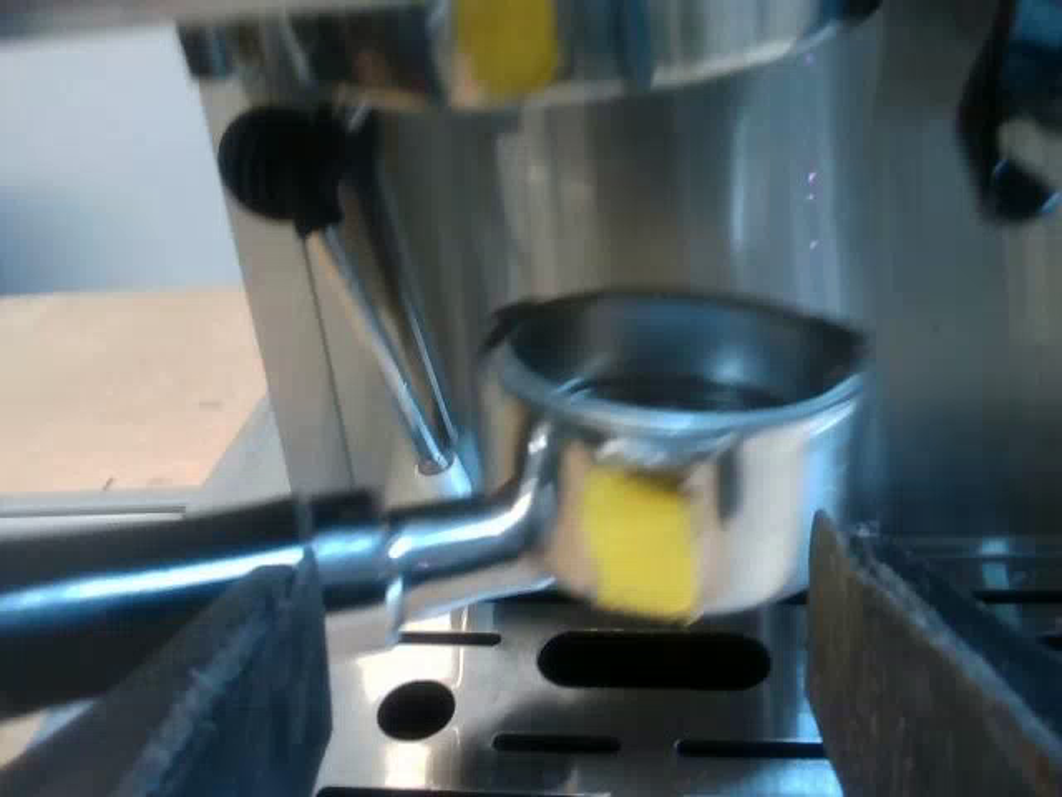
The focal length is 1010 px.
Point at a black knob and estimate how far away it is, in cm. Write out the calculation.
Position in the image: (286, 163)
Endpoints: (219, 169), (347, 169)
Span in pixels = 347 - 219 = 128 px
True span: about 2.8 cm
Distance from the camera = focal length * true span / span in pixels = 1010 * 2.8 / 128 = 22.1 cm
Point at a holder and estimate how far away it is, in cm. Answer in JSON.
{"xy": [699, 450], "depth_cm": 14.2}
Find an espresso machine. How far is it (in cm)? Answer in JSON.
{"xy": [798, 201], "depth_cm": 23.6}
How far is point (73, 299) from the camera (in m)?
0.666
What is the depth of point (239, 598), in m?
0.101
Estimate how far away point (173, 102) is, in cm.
89.8
